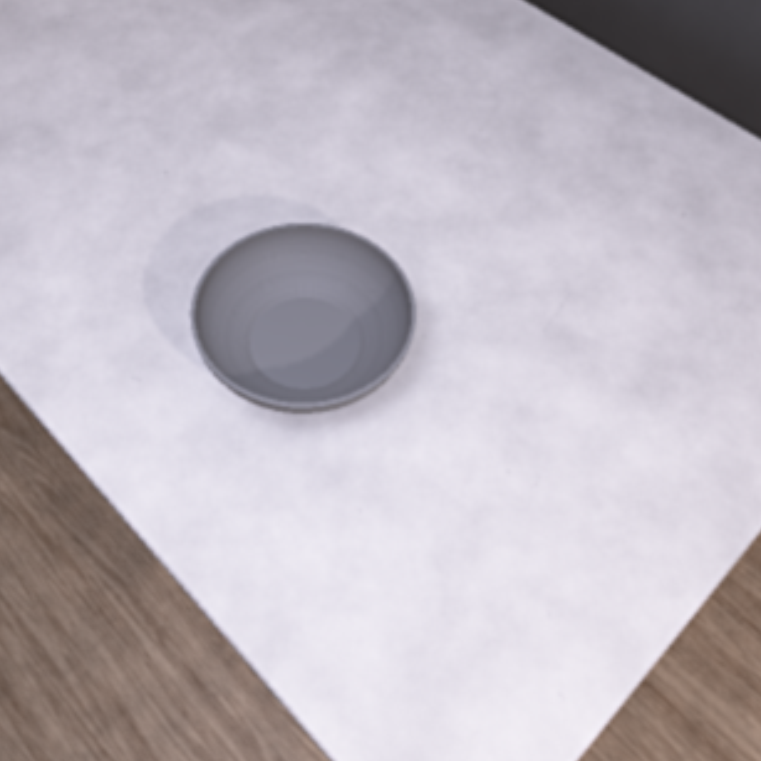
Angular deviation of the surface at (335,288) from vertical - 58 degrees
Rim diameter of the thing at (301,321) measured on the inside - 152 mm
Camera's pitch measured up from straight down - 31 degrees
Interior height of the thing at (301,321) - 42 mm
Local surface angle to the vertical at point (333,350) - 90 degrees
